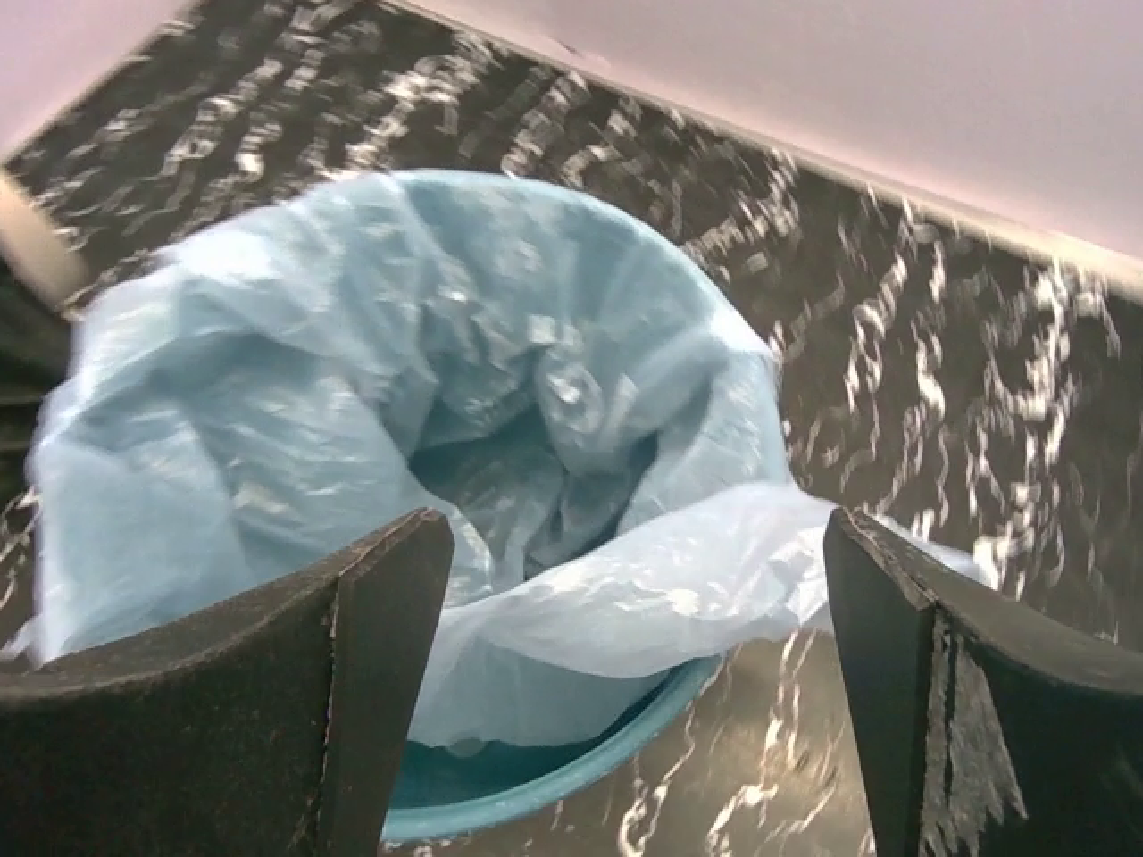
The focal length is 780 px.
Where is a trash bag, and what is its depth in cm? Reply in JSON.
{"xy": [436, 340], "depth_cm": 34.8}
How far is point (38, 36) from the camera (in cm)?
68.7
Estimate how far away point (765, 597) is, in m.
0.219
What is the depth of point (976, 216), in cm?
68.7
